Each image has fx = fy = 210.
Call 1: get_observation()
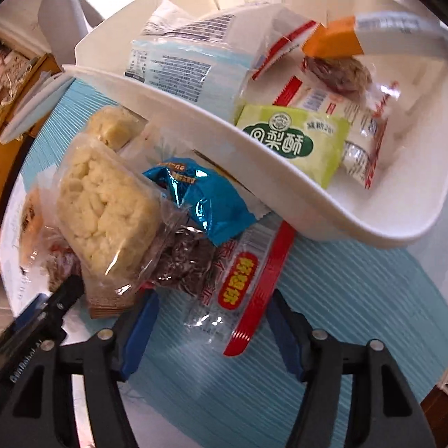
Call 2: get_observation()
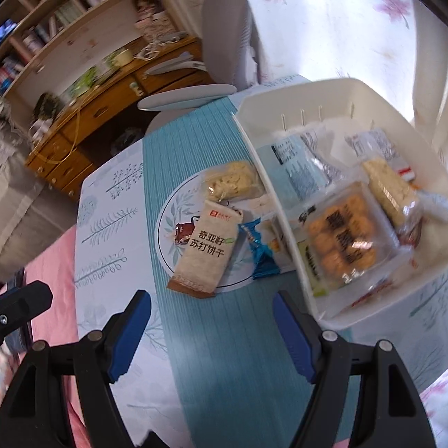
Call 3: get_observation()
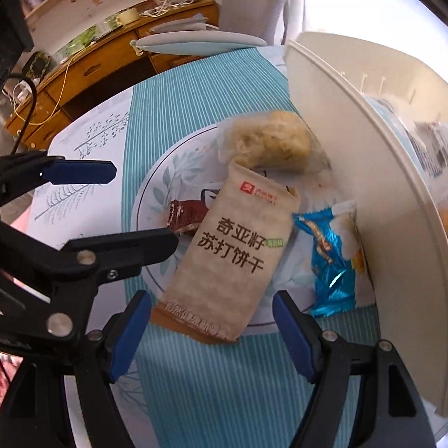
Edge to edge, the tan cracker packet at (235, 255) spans 0.06 m.
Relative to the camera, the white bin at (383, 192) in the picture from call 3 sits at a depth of 0.09 m.
